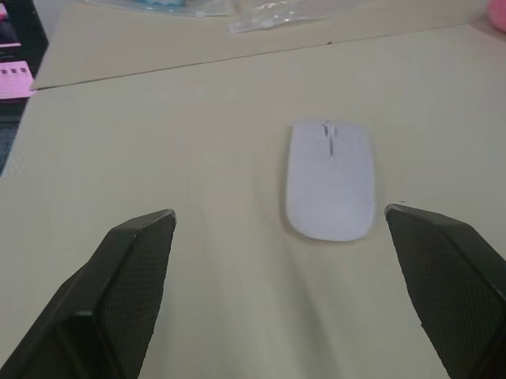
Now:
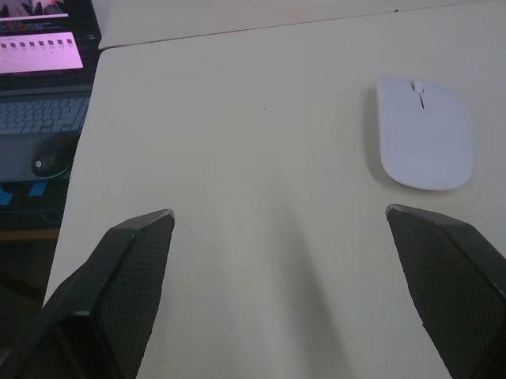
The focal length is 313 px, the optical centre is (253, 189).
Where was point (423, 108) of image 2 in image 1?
[332, 153]
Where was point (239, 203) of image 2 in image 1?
hidden
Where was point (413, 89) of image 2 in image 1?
[326, 132]
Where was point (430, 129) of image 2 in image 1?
[335, 176]
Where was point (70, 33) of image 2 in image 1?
[24, 62]
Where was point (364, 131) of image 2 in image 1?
[274, 178]
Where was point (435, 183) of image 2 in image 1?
[332, 234]
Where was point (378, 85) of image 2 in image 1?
[293, 128]
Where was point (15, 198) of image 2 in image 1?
out of view
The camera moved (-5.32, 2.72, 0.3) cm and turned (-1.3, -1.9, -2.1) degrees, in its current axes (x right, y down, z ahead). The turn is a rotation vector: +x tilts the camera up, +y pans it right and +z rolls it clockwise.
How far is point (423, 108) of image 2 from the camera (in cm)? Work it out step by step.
Match in image 1: (332, 153)
Lens distortion: small
Without the rotation = (332, 153) rotated by (1.3, 1.9, 2.1) degrees = (345, 149)
Shift in x = 345 − 423 = -78 px
Pixels from centre = 345 − 253 = 92 px
Depth = (focal length × move right − pixels from centre × move ahead) / shift = (313 × (-5.32) − 92 × 0.3) / (-78) = (-1665.16 − 27.6) / (-78) = -1692.76 / (-78) = 21.7 cm
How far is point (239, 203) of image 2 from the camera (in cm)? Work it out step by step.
Match in image 1: hidden, so can't triangulate
Estimated depth ≈ 18.1 cm
